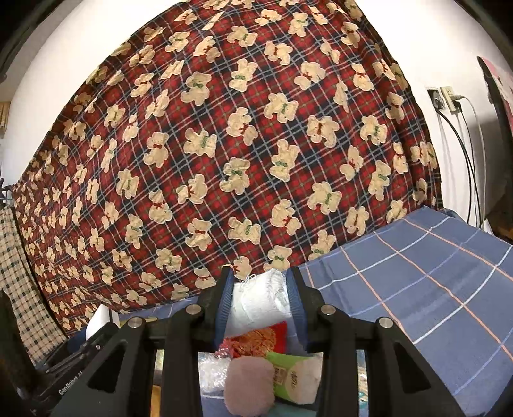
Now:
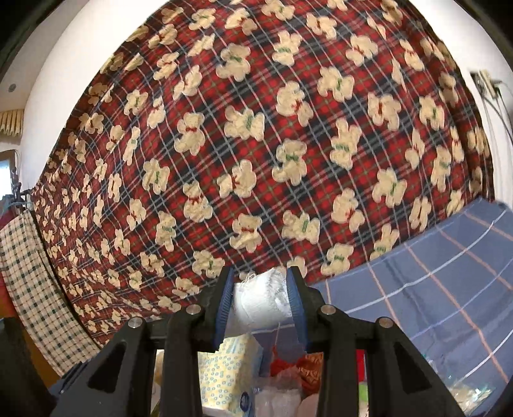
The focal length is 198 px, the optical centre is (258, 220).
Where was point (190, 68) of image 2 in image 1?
[161, 91]
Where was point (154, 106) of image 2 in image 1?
[129, 122]
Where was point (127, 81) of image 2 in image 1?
[108, 95]
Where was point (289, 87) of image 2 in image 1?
[239, 112]
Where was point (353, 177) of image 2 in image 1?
[290, 189]
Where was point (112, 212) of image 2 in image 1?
[89, 212]
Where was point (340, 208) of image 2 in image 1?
[278, 215]
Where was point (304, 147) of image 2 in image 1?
[247, 163]
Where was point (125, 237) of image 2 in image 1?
[100, 236]
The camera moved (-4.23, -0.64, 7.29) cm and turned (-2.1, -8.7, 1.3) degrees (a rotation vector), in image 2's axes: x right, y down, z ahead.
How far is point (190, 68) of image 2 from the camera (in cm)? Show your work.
Match in image 1: (161, 91)
Lens distortion: too large to triangulate
Estimated depth ≈ 27.3 cm
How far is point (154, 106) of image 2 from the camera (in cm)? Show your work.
Match in image 1: (129, 122)
Lens distortion: too large to triangulate
Estimated depth ≈ 31.5 cm
